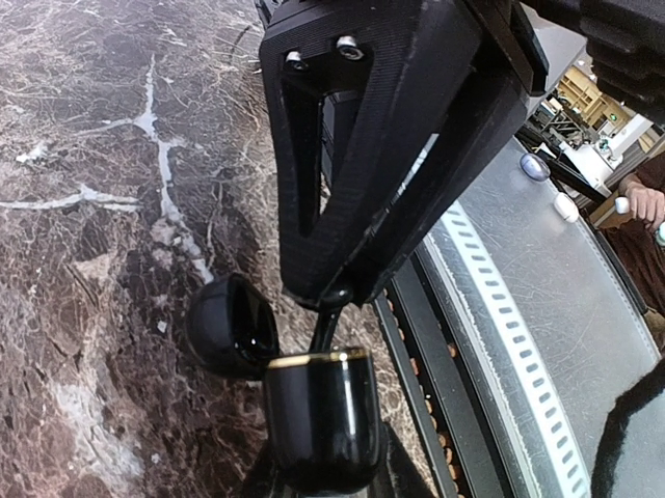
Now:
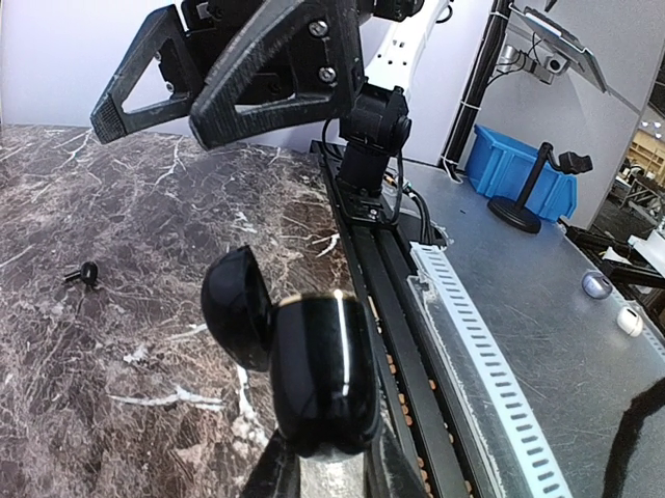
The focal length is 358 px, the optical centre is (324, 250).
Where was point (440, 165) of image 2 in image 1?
hidden
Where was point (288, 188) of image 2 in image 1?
[222, 17]
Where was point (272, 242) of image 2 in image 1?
[204, 55]
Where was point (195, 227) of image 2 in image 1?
[117, 37]
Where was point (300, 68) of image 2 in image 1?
moved
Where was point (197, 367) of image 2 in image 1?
[109, 163]
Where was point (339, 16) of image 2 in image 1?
moved
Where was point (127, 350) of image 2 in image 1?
[22, 149]
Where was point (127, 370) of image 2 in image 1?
[19, 171]
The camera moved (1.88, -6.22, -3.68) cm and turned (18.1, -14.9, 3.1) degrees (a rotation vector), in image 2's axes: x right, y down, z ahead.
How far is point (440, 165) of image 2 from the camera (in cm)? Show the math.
In image 1: hidden, so can't triangulate
Depth ≈ 72.8 cm
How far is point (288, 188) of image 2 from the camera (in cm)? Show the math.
In image 1: (222, 17)
Lens distortion: too large to triangulate
Depth ≈ 46.7 cm
